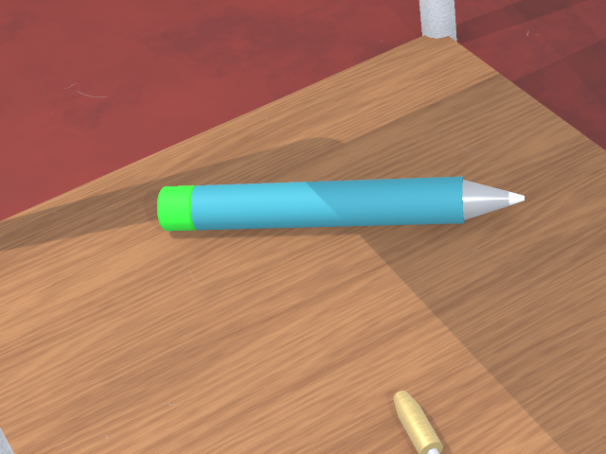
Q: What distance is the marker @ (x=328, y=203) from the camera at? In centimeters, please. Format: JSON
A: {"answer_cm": 42.2}
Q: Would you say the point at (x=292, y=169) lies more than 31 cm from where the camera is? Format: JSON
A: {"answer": true}
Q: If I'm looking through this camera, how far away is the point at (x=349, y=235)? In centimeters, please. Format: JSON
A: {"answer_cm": 42.9}
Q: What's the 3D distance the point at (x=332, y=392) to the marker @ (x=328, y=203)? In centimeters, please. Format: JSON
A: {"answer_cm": 8.1}
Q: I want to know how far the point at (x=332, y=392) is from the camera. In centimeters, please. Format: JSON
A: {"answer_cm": 37.2}
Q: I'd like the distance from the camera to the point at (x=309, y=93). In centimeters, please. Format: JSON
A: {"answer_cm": 50.4}
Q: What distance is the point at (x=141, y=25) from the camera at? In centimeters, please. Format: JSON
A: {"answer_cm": 58.5}
